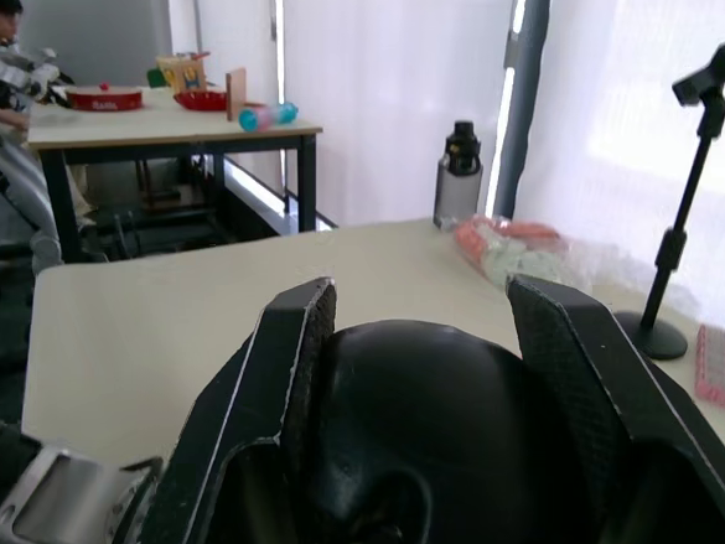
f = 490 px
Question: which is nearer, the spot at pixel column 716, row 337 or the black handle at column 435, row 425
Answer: The black handle at column 435, row 425.

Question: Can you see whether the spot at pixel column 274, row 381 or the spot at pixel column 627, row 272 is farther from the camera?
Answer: The spot at pixel column 627, row 272.

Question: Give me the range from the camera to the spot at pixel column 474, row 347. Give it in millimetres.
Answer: 82 millimeters.

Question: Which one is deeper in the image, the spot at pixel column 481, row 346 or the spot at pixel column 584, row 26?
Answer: The spot at pixel column 584, row 26.

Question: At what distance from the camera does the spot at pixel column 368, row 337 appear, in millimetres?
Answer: 82 millimeters.

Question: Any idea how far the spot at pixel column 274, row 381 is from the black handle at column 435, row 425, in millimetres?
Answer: 23 millimeters.

